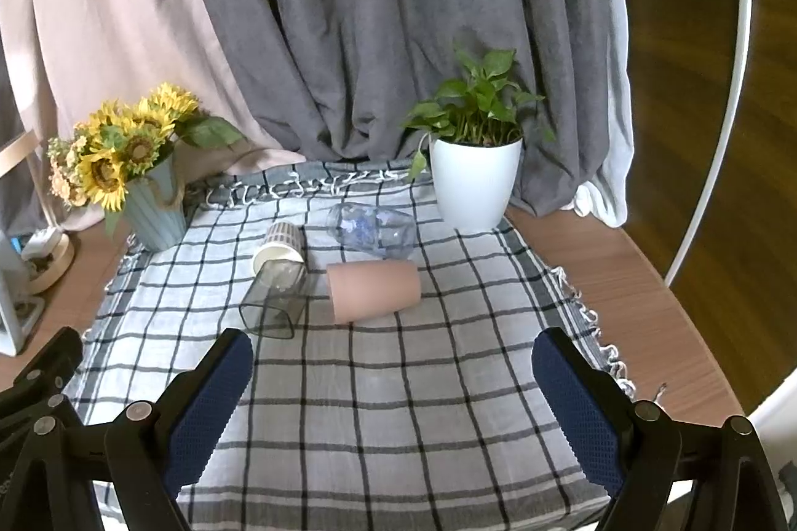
the white plant pot at pixel 473,178 width (real) (mm): 115
distance from the checked cloth at pixel 387,439 to the blue pot at pixel 152,208 (mm): 493
